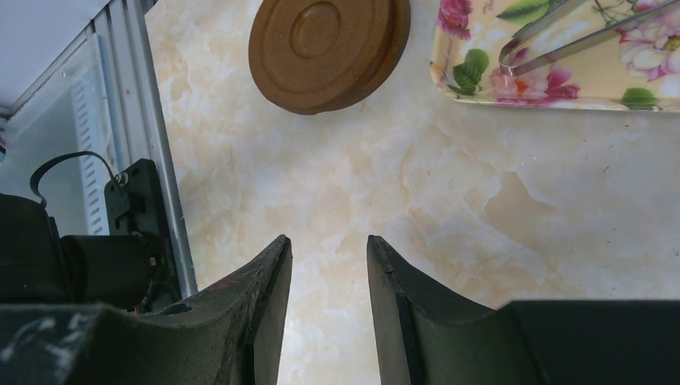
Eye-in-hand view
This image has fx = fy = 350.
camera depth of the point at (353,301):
219 millimeters
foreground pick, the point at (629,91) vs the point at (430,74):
the point at (629,91)
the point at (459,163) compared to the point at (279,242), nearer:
the point at (279,242)
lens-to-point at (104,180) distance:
354 millimeters
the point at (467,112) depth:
198 millimeters
